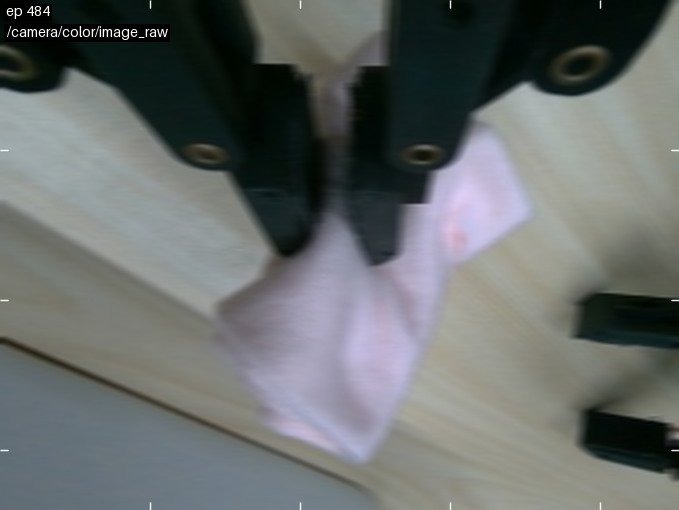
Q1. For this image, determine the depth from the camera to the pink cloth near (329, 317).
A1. 8 cm.

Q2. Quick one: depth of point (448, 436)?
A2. 23 cm.

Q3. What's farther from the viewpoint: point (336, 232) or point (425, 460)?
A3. Point (425, 460).

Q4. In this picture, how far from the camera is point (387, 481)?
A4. 23 cm.

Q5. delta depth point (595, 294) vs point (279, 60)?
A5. 6 cm.

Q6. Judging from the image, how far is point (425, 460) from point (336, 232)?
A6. 19 cm.

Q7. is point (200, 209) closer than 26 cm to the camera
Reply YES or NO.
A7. YES.

